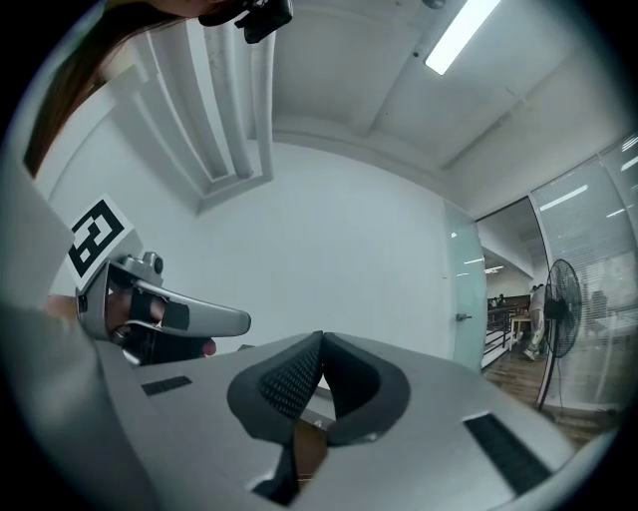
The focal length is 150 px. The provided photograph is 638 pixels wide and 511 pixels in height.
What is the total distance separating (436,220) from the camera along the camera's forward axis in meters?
1.568

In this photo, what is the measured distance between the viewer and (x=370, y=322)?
1103 mm

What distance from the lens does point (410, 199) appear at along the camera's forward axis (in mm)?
1534

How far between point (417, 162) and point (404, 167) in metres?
0.416

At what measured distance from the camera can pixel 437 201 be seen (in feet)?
5.494

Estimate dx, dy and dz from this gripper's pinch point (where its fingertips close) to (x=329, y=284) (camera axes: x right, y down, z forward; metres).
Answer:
(0.063, 0.165, 0.999)

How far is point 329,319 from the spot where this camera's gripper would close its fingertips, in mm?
1029

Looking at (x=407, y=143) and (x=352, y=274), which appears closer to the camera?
(x=352, y=274)

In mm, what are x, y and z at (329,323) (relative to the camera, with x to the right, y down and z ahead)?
(54, 497, 1040)

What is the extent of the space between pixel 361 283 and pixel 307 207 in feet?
2.506

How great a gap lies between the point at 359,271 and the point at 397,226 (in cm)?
64.7

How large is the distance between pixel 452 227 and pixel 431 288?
0.965m

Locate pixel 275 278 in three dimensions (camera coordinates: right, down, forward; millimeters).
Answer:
(-327, 165, 1031)

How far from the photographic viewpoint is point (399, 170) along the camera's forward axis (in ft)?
6.270

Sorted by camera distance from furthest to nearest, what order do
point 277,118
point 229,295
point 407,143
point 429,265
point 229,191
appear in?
point 407,143 → point 277,118 → point 429,265 → point 229,191 → point 229,295

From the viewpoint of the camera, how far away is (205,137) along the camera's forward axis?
78.0cm

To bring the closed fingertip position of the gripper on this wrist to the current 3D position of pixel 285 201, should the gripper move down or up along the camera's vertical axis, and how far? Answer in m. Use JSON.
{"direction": "up", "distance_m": 0.503}

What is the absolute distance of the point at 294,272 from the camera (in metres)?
1.070

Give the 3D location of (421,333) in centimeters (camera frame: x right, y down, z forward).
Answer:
(93.4, 73.7, 117.6)

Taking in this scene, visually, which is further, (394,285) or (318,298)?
(394,285)

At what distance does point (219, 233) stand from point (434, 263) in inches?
79.69

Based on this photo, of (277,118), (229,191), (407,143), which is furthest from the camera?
(407,143)

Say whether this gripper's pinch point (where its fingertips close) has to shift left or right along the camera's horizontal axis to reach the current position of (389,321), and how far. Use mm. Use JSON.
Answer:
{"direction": "right", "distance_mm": 567}

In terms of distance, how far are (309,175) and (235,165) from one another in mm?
650

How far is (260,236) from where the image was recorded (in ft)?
3.525

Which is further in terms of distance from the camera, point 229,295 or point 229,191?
point 229,191

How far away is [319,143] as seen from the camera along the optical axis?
166.9 centimetres
